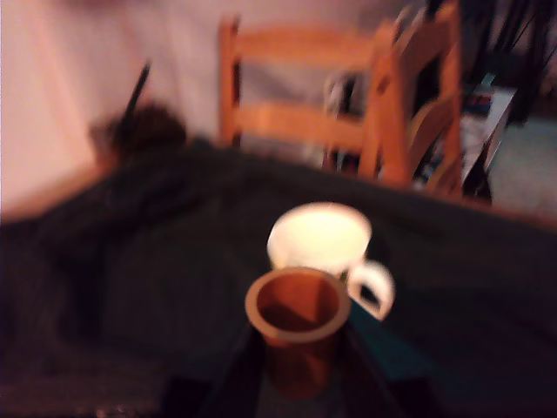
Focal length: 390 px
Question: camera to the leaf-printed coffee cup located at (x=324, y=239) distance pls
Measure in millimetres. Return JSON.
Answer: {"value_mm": 371}

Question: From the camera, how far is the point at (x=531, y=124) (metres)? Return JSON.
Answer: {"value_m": 2.303}

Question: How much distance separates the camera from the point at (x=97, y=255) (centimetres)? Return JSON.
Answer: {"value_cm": 48.0}

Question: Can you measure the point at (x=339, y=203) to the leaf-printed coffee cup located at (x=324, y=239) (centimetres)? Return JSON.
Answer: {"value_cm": 18.0}

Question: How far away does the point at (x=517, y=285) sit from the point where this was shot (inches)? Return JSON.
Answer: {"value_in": 15.4}

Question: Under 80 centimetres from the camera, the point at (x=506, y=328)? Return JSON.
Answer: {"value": true}

